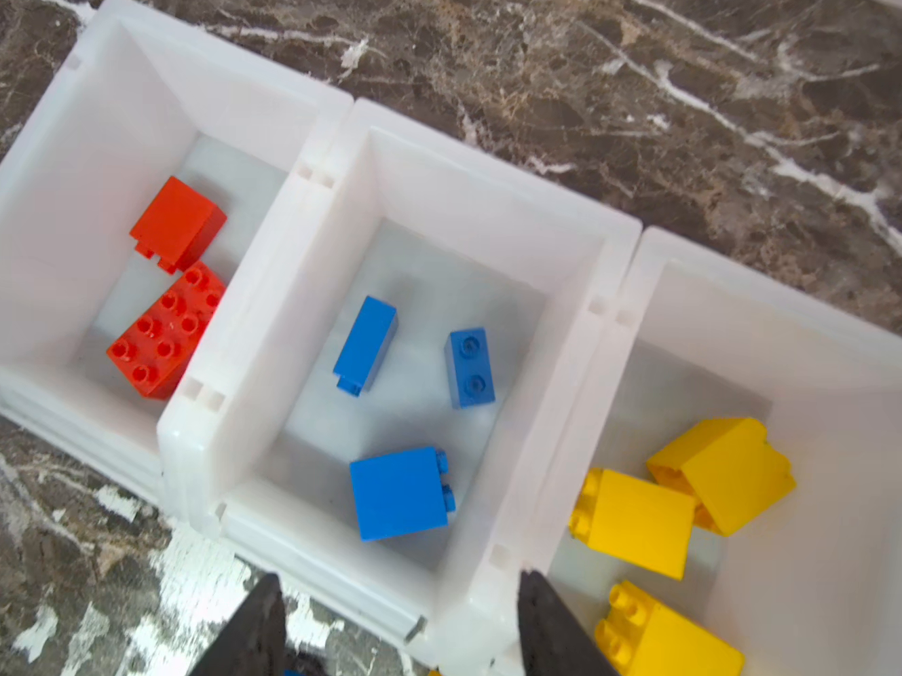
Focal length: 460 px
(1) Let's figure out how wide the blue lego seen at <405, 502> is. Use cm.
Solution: ~4.0 centimetres
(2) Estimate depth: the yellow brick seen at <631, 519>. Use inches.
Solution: ~7.6 inches
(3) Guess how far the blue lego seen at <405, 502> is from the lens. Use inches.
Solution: ~7.8 inches
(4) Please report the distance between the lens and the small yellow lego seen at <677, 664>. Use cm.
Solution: ~18.4 centimetres
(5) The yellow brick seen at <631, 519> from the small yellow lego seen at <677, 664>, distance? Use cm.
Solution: ~5.4 centimetres
